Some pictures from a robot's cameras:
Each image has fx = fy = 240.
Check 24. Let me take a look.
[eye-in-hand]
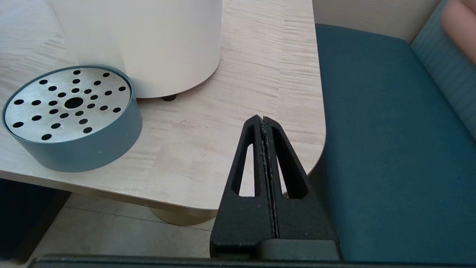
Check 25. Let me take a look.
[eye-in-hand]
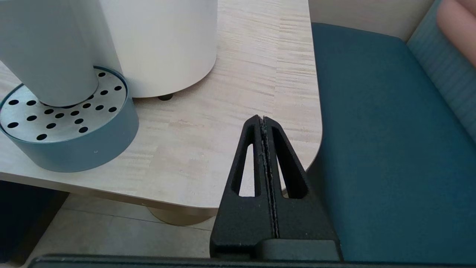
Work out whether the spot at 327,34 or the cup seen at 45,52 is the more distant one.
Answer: The spot at 327,34
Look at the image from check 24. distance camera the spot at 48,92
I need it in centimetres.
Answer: About 24.1 centimetres
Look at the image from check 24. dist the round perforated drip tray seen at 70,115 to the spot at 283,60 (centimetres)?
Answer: About 31.0 centimetres
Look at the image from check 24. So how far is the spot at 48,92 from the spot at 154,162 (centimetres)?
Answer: About 12.6 centimetres
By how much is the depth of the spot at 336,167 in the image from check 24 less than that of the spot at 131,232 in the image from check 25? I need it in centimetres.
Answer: 38.9 centimetres
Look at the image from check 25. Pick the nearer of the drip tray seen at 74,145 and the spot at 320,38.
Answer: The drip tray seen at 74,145
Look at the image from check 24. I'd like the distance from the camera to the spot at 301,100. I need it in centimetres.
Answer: About 33.3 centimetres
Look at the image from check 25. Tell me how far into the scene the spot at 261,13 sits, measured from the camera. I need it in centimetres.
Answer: About 51.2 centimetres
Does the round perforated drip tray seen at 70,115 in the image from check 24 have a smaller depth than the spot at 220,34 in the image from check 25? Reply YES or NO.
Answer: YES
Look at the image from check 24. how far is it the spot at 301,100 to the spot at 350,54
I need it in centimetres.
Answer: About 67.4 centimetres
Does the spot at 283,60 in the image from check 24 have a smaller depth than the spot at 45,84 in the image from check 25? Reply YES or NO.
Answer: NO
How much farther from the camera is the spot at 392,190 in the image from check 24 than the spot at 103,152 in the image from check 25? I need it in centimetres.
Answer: 28.8 centimetres
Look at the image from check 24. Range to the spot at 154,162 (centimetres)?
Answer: About 25.8 centimetres
